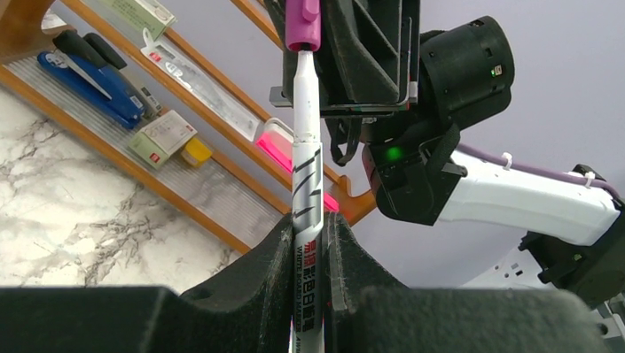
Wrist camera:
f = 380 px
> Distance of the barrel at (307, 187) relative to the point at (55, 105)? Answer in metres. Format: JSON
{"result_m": 0.513}
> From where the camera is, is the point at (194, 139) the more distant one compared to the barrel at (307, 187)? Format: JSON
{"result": true}
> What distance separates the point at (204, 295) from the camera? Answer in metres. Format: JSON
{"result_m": 0.072}
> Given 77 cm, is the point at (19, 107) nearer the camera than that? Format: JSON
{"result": true}
